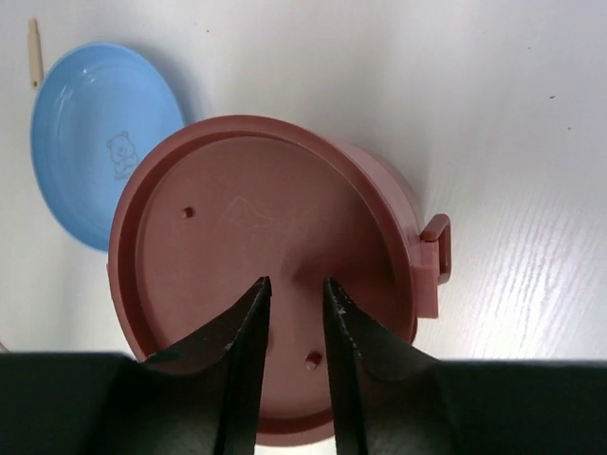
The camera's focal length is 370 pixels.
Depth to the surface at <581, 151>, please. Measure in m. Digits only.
0.245

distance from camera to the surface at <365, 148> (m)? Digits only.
0.293

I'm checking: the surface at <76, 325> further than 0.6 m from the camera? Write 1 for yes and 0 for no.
0

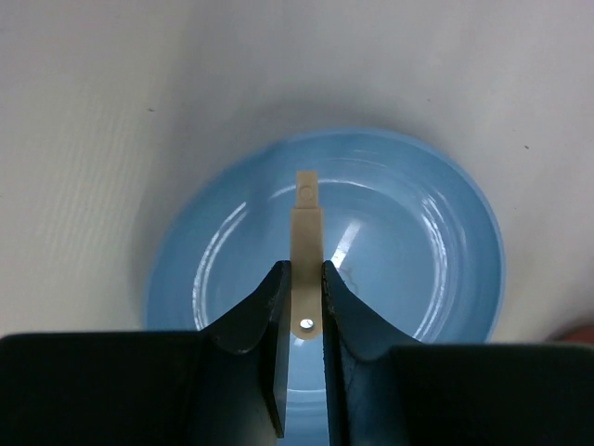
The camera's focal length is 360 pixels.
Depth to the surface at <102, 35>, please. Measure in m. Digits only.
0.156

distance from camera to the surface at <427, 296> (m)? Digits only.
0.227

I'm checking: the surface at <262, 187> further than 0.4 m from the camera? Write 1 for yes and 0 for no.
0

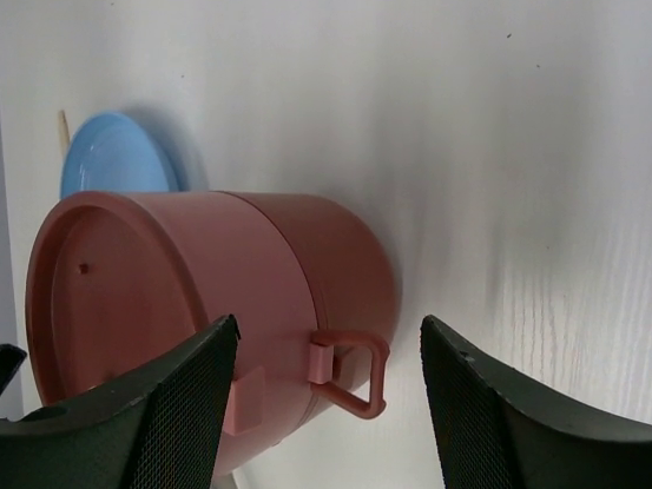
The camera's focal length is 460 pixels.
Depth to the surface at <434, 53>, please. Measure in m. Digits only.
0.273

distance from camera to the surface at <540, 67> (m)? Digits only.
0.240

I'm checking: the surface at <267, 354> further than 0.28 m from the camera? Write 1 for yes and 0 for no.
0

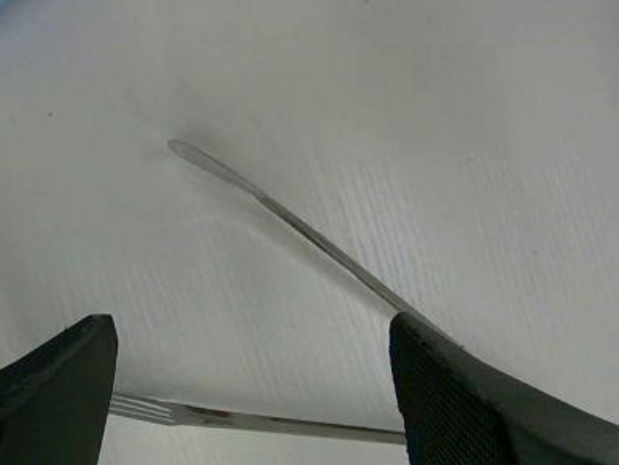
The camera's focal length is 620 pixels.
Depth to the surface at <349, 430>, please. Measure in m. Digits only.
0.333

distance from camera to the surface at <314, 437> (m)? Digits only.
0.330

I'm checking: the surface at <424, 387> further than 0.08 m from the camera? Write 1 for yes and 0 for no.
1

